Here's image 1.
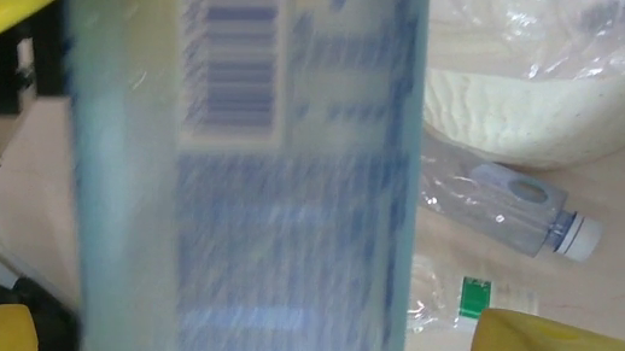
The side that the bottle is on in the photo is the right.
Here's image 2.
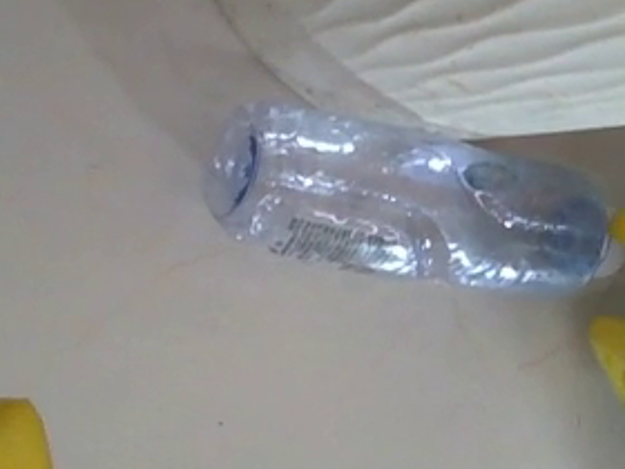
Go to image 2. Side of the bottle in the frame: right.
